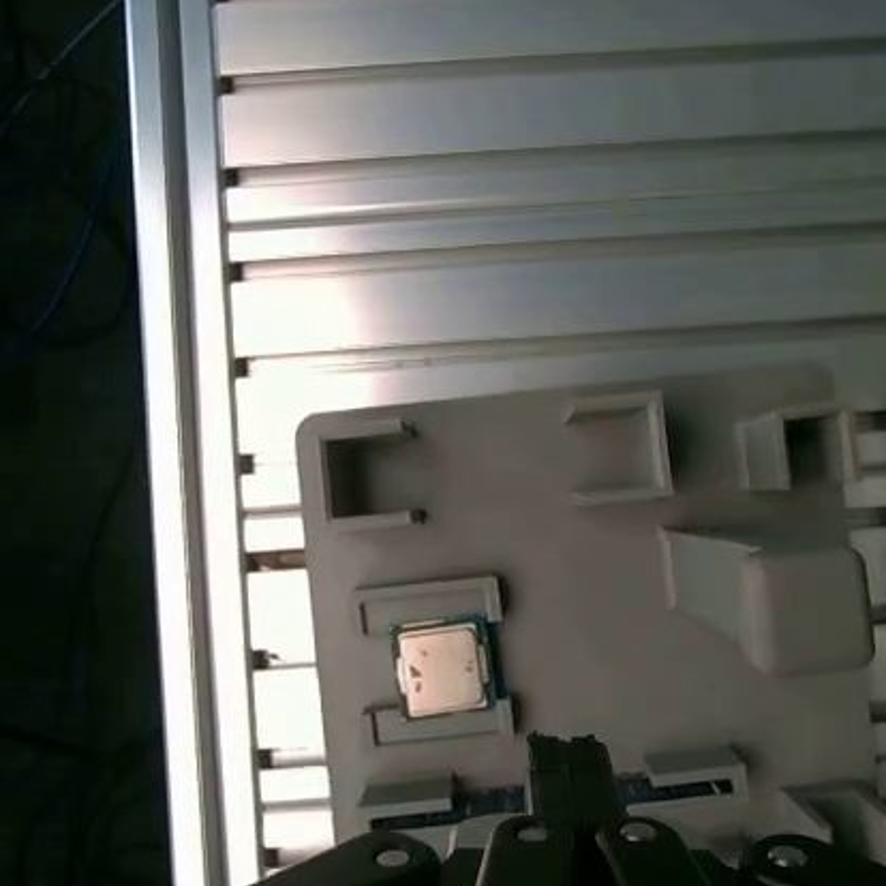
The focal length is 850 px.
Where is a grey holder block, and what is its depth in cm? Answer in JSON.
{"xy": [792, 604], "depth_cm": 20.1}
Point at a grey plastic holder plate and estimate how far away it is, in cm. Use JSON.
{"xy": [506, 512], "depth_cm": 33.9}
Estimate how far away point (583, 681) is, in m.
0.337
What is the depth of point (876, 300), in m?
0.352
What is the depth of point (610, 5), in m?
0.355
